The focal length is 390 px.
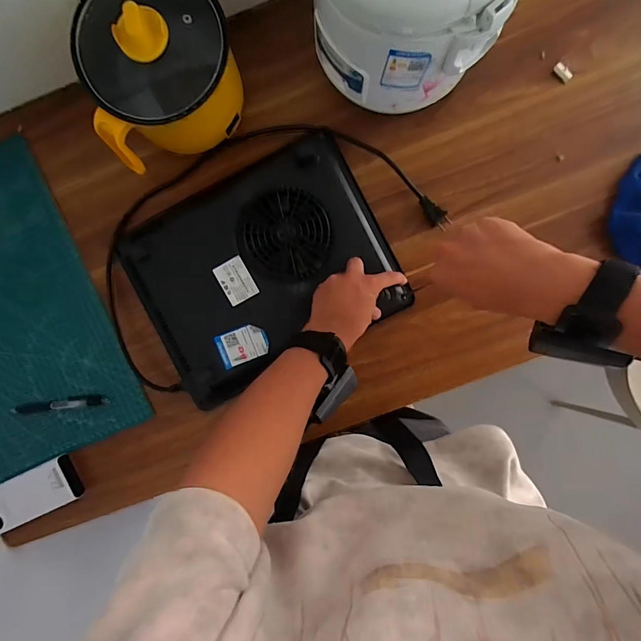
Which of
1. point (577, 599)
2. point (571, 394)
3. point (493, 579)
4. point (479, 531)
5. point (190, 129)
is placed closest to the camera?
point (577, 599)

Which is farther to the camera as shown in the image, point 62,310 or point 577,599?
point 62,310

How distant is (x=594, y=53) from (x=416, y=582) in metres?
0.699

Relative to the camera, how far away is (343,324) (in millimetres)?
424

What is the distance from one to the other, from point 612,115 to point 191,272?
2.004 feet

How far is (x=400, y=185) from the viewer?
54.5cm

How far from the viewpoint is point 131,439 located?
593mm

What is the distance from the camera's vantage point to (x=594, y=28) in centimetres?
55.1

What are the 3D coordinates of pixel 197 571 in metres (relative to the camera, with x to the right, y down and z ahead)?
(-0.070, 0.142, 0.223)

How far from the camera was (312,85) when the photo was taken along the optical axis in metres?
0.561

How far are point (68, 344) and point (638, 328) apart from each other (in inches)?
26.52

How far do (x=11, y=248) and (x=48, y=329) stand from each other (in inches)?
5.13

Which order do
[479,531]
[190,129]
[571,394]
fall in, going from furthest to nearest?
[571,394] → [190,129] → [479,531]

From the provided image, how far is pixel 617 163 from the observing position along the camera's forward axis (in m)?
0.541

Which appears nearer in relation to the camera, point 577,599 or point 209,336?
point 577,599

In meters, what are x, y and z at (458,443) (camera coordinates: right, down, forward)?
(0.171, 0.152, 0.489)

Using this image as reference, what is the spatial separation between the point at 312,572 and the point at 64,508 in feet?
1.662

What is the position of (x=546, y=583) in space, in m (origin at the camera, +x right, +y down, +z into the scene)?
(0.126, 0.146, 0.219)

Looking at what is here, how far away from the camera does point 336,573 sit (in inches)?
10.73

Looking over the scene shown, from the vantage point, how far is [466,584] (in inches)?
9.46

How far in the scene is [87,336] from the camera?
23.01 inches

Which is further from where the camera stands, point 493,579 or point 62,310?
point 62,310

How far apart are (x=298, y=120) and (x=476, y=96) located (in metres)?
0.252
